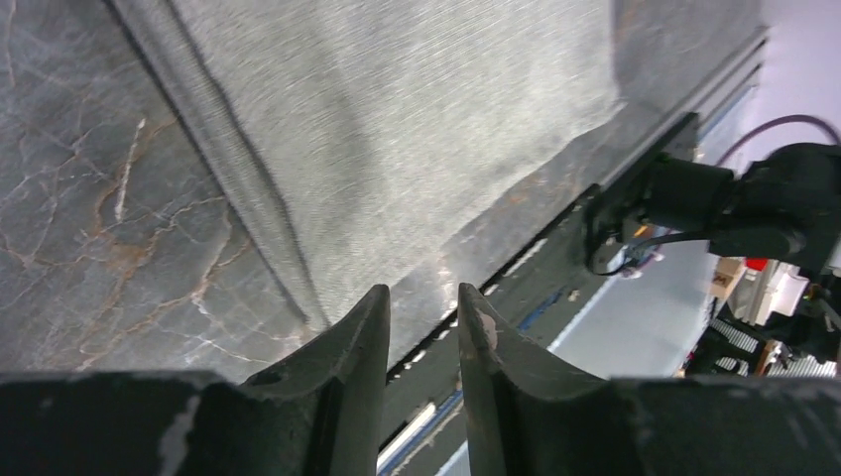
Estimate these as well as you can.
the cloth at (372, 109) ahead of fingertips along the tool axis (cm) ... 7.9
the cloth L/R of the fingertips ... left
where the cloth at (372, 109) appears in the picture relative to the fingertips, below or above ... above
